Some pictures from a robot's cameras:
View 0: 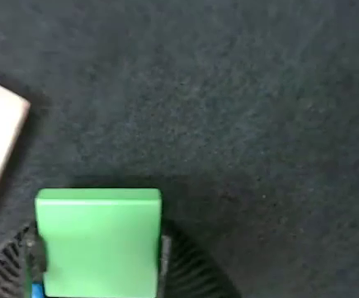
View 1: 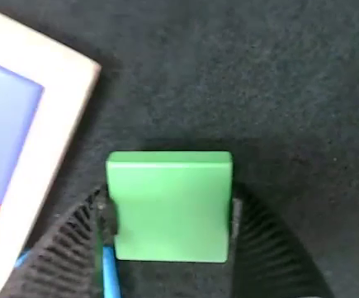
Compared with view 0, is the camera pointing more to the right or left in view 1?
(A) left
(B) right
A
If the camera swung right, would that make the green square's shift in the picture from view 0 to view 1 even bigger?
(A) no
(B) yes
A
